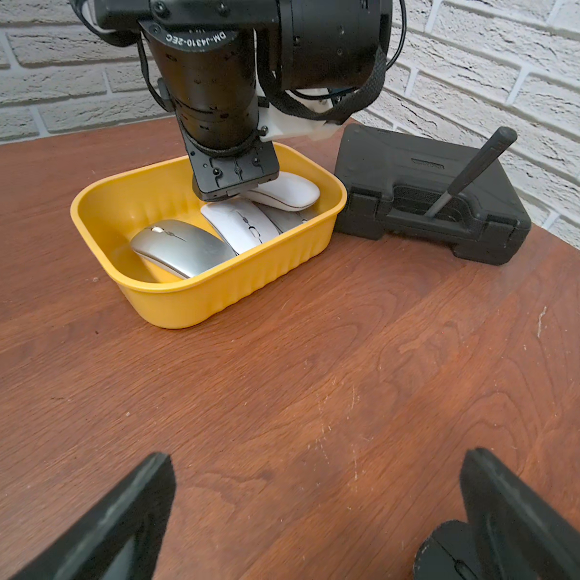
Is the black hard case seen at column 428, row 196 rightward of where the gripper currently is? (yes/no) Yes.
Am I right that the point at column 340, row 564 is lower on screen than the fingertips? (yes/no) Yes.
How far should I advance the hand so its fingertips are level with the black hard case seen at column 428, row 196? 340mm in the pointing direction.
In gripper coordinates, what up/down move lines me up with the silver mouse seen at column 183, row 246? It's 23mm down in the gripper's frame.
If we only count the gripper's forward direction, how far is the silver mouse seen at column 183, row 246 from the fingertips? That'd be 238mm.
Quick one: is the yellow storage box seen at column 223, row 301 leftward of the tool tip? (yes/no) Yes.
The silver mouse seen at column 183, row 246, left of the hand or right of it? Hmm, left.
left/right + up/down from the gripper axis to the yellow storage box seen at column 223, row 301 Shift 87mm to the left and 52mm down.
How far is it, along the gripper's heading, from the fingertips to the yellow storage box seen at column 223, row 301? Roughly 189mm ahead of the tips.
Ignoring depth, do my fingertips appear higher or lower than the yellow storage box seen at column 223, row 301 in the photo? In the photo, the fingertips appear lower than the yellow storage box seen at column 223, row 301.
